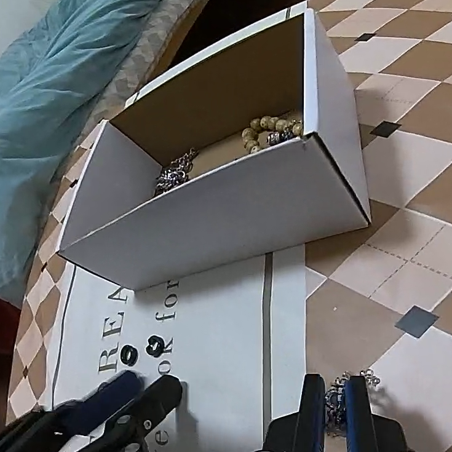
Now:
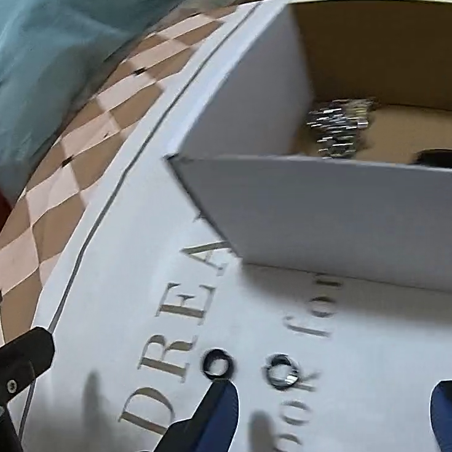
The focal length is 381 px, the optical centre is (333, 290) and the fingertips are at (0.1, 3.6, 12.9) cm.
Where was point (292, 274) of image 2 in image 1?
[157, 287]
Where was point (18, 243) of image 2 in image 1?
[29, 331]
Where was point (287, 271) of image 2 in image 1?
[155, 286]
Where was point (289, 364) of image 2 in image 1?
[158, 340]
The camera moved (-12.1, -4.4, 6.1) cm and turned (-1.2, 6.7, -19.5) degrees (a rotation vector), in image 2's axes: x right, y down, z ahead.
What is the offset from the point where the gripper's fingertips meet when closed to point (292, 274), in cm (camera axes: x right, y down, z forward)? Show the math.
In image 1: (157, 287)
Lens distortion: too large to triangulate
Depth ≈ 16.3 cm
Right of the camera = (x - centre x) × depth / focal length = (292 - 333) × 16.3 / 381 = -1.8 cm
Down from the camera = (y - centre y) × depth / focal length = (274 - 290) × 16.3 / 381 = -0.7 cm
Offset = (right, down, depth) - fingertips = (-1.8, -0.7, 16.3) - (0.1, 3.6, 12.9) = (-1.9, -4.3, 3.4) cm
If I closed now, would that point be between the fingertips? no
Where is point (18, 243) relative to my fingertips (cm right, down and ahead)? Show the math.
In image 1: (29, 331)
Lens distortion: too large to triangulate
Depth ≈ 20.9 cm
Right of the camera ≈ -23.4 cm
Down from the camera ≈ -3.5 cm
Offset = (right, down, depth) - fingertips = (-23.4, -3.5, 20.9) - (0.1, 3.6, 12.9) = (-23.5, -7.1, 8.0) cm
If I closed now, would that point be between the fingertips? no
